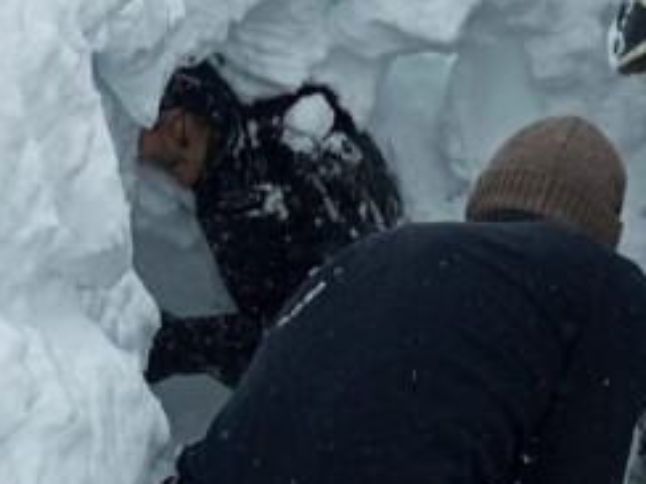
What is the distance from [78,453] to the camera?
224 cm

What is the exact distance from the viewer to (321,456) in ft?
7.48

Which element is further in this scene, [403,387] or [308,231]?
[308,231]

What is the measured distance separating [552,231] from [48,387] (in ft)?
2.57

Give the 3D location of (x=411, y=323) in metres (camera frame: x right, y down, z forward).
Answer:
(0.13, 0.12, 2.32)

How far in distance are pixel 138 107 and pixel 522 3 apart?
1166mm

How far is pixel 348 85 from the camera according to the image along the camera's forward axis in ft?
13.0

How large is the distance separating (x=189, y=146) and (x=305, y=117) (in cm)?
27

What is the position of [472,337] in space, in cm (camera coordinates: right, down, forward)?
(22, 14, 231)

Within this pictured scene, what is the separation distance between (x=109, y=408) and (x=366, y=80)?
5.93 ft

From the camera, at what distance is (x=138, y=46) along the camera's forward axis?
9.46ft

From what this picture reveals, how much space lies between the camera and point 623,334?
2369 mm

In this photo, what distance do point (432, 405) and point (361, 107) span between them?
1.79 meters

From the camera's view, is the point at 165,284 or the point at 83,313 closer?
the point at 83,313

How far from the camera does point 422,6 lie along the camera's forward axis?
12.4 ft

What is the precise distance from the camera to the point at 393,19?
3.80 meters

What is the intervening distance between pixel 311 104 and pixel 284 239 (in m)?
0.33

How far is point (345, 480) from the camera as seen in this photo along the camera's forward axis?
226 cm

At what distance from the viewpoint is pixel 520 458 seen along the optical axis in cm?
241

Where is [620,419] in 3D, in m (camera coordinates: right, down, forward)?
(0.45, 0.27, 2.37)

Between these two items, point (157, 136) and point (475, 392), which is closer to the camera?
point (475, 392)
